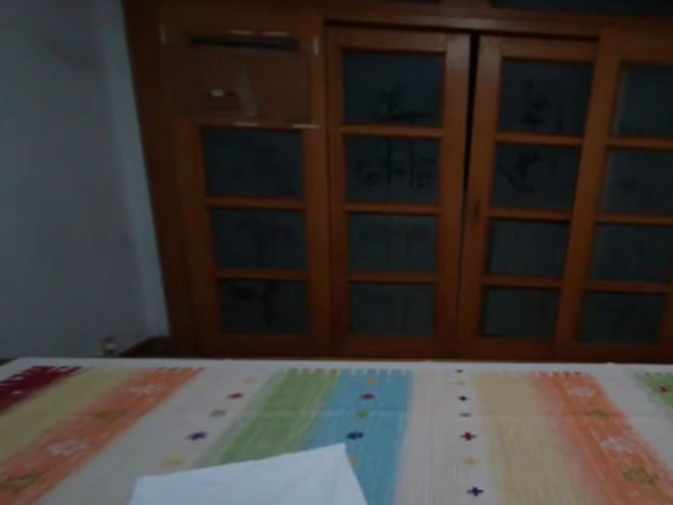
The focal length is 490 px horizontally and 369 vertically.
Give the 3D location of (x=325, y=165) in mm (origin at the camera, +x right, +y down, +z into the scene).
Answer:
(-24, -495, 2279)

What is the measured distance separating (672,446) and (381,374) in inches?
18.78

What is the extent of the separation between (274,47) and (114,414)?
6.197 feet

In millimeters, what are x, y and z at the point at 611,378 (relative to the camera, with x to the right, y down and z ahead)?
(479, 296, 754)

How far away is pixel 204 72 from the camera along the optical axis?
2.193 metres

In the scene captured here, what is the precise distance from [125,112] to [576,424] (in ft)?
7.631

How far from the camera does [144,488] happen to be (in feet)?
1.814

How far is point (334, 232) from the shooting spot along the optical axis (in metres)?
2.381

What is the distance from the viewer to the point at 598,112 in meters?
1.859

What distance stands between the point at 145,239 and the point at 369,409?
2034mm

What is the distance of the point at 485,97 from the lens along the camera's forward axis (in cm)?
200.9

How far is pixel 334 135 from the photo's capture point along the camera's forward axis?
2.219 metres

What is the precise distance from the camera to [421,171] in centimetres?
219.7

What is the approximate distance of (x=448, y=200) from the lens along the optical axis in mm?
2182

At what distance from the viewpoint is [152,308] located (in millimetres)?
2670

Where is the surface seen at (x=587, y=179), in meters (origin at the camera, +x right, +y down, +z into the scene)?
(1.097, -0.438, 2.001)
